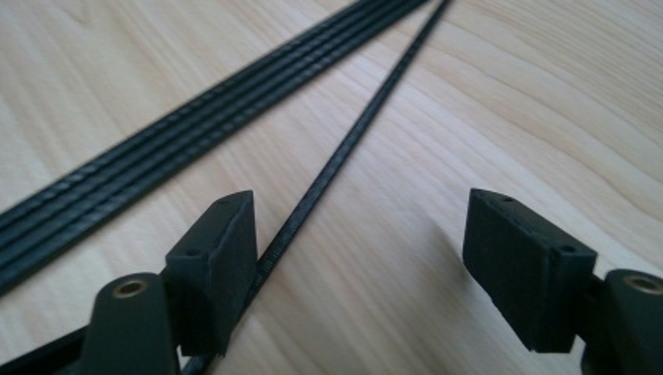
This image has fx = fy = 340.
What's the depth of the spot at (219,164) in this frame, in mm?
121
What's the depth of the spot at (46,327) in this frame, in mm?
100
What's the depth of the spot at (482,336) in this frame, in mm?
100
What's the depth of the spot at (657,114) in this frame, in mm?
129
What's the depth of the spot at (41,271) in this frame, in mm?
106
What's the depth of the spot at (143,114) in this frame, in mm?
129
